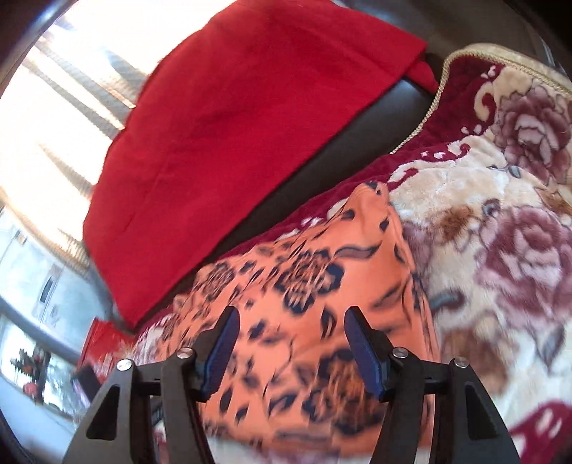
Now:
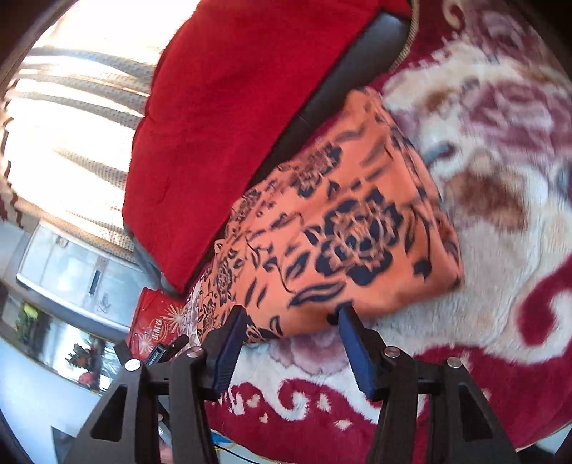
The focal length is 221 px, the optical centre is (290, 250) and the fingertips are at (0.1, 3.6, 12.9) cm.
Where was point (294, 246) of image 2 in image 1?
[281, 378]
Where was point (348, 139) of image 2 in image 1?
[353, 257]
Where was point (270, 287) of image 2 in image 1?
[250, 409]
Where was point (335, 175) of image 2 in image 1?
[332, 301]
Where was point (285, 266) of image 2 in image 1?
[268, 395]
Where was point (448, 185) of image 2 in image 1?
[448, 341]
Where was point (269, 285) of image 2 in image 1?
[249, 407]
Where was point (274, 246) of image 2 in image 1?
[255, 363]
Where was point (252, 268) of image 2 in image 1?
[227, 374]
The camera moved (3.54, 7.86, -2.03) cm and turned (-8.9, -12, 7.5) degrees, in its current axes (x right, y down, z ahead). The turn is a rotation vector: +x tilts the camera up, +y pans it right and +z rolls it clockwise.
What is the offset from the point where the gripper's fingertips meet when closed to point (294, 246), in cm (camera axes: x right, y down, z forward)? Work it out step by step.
Same point in image 1: (281, 378)
Lens distortion: too large to triangulate
Depth by eye ~ 18.7 cm
Right of the camera = (x - centre x) * depth / focal length = (294 - 290) * 18.7 / 221 = 0.3 cm
Down from the camera = (y - centre y) * depth / focal length = (246 - 250) * 18.7 / 221 = -0.3 cm
Offset = (right, down, depth) - fingertips = (0.3, -0.3, 18.7) - (0.1, 3.6, 12.9) = (0.2, -3.9, 5.8) cm
Between the fingers? no
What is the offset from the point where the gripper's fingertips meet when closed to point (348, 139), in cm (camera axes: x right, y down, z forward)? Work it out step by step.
Same point in image 1: (353, 257)
Lens distortion: too large to triangulate
Depth by eye ~ 18.8 cm
Right of the camera ~ 5.6 cm
Down from the camera ~ -10.7 cm
Offset = (right, down, depth) - fingertips = (5.6, -10.7, 18.8) - (0.1, 3.6, 12.9) = (5.5, -14.3, 5.9) cm
Between the fingers? no
